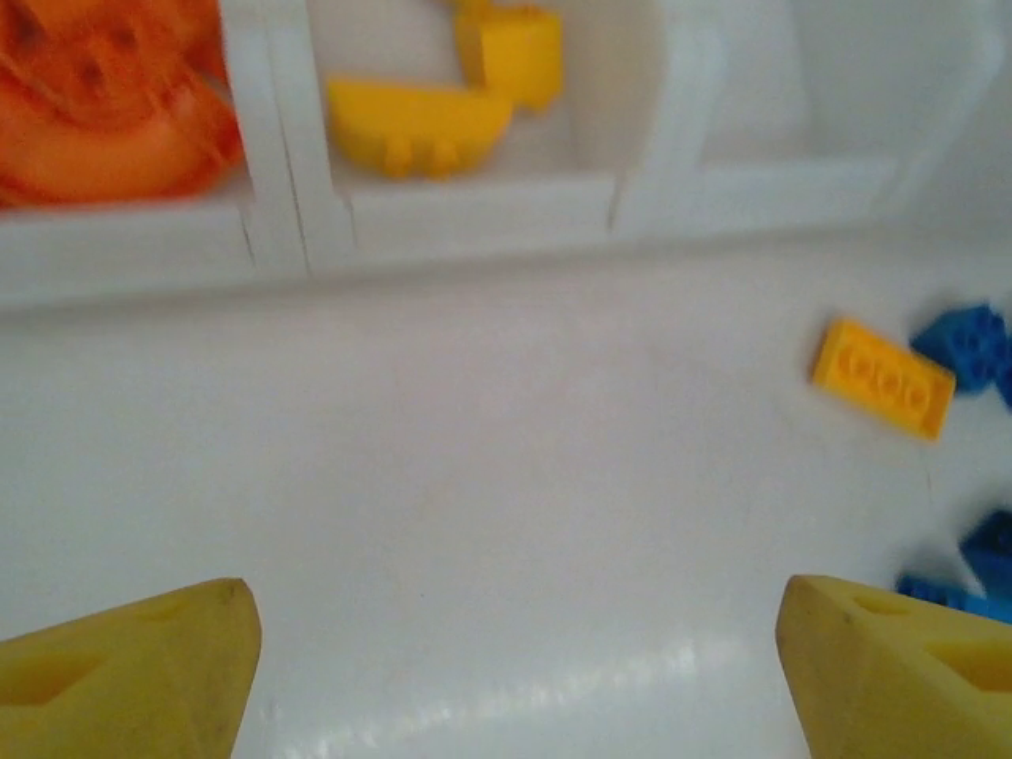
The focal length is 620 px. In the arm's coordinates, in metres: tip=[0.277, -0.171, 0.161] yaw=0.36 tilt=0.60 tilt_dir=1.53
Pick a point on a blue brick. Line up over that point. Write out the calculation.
Blue brick: pixel (965, 340)
Spot straight below the gripper: (415, 509)
Offset right in the picture ≈ 0.236 m
Offset up in the picture ≈ 0.066 m
Picture right, in the arm's axes = (cos(yaw), sin(yaw)) = (cos(0.36), sin(0.36)) = (0.936, 0.352)
Picture up, in the arm's axes = (-sin(yaw), cos(yaw)) = (-0.352, 0.936)
Move = offset right · picture right + offset up · picture up = 0.236 · (0.936, 0.352) + 0.066 · (-0.352, 0.936) = (0.198, 0.145) m
New position = tip + move = (0.277, -0.171) + (0.198, 0.145) = (0.475, -0.026) m
Distance to move = √(0.198² + 0.145²) = 0.245 m
Already lined up (within 0.02 m)? 0.245 ≥ 0.02, so no
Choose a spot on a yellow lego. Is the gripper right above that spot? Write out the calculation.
Yellow lego: pixel (908, 391)
Spot straight below the gripper: (415, 509)
Offset right in the picture ≈ 0.218 m
Offset up in the picture ≈ 0.045 m
Picture right, in the arm's axes = (cos(yaw), sin(yaw)) = (cos(0.36), sin(0.36)) = (0.936, 0.352)
Picture up, in the arm's axes = (-sin(yaw), cos(yaw)) = (-0.352, 0.936)
Move = offset right · picture right + offset up · picture up = 0.218 · (0.936, 0.352) + 0.045 · (-0.352, 0.936) = (0.188, 0.119) m
New position = tip + move = (0.277, -0.171) + (0.188, 0.119) = (0.465, -0.052) m
Distance to move = √(0.188² + 0.119²) = 0.222 m
Lined up (within 0.02 m)? 0.222 ≥ 0.02, so no
